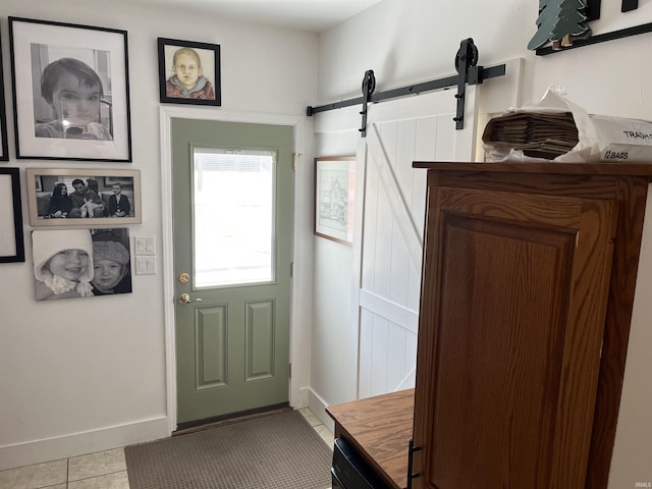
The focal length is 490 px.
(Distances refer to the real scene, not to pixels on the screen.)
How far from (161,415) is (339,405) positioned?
71.3 inches

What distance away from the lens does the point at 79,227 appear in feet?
9.06

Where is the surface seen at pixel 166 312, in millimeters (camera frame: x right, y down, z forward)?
(-996, 423, 3051)

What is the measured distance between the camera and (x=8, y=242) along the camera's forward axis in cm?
262

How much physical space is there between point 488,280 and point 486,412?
272 millimetres

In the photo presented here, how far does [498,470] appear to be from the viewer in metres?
0.98

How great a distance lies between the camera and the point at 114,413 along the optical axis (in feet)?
9.89

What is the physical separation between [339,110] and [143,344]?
1.88 metres

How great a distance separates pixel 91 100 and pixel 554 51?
2.32m

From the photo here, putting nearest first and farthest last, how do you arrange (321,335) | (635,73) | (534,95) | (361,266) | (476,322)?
(476,322) < (635,73) < (534,95) < (361,266) < (321,335)

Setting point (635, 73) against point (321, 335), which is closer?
point (635, 73)

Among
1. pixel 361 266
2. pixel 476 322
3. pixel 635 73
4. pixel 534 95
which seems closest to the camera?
pixel 476 322

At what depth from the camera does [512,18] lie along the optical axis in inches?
69.3

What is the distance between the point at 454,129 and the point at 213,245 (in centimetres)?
178

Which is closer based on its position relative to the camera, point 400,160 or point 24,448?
point 400,160

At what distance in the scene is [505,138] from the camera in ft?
3.38

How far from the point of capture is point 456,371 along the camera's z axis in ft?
3.51

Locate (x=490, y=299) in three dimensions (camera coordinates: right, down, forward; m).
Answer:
(0.33, 0.11, 0.97)

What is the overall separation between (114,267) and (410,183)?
178cm

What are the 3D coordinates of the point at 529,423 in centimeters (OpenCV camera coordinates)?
(37, 33, 90)

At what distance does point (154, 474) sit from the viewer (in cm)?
275

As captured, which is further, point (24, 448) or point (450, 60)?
point (24, 448)

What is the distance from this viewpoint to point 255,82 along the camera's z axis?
3.07 m
